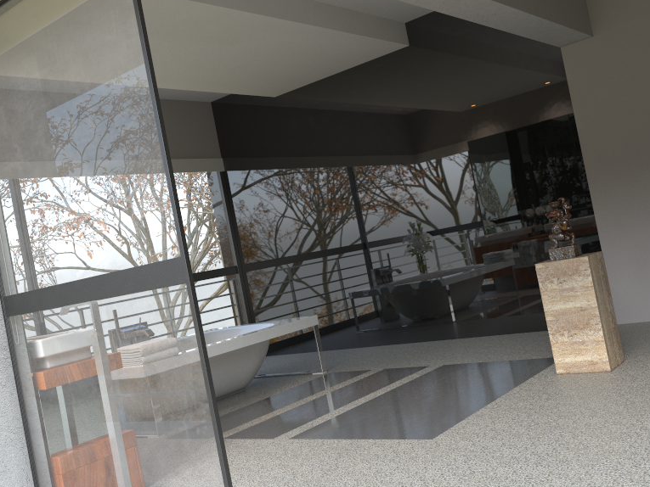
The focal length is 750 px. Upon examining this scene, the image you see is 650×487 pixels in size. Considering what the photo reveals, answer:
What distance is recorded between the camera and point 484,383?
4869 millimetres

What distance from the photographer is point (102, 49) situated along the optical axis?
4241 millimetres

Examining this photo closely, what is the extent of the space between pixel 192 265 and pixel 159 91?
48.9 feet

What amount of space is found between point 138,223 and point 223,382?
6665 millimetres

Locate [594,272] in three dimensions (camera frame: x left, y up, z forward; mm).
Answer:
(-1611, -175, 4581)

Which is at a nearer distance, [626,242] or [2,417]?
[2,417]

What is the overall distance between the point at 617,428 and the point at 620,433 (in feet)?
0.32

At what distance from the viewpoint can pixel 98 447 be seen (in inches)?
81.5

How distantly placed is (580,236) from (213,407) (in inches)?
178

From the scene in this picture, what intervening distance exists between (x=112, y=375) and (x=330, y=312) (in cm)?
612

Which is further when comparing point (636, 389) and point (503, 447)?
point (636, 389)

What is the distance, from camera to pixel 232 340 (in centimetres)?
570

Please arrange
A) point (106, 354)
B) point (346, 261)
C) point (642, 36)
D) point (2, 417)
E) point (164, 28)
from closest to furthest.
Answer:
point (106, 354) < point (2, 417) < point (164, 28) < point (642, 36) < point (346, 261)

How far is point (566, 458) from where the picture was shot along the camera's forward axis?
3.09 meters

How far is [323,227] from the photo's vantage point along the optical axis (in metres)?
7.90

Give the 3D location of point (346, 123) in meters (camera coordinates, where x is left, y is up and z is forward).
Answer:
(-0.21, 1.21, 7.59)

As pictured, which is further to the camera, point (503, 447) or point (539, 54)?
point (539, 54)

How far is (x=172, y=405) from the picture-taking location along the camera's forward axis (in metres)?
1.23

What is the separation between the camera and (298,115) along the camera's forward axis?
794cm

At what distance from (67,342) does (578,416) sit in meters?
2.48

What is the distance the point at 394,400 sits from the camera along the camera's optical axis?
483 centimetres

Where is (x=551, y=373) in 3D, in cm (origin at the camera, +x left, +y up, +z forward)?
(-142, -82, 478)

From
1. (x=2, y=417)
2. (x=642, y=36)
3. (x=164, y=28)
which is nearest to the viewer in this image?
(x=2, y=417)
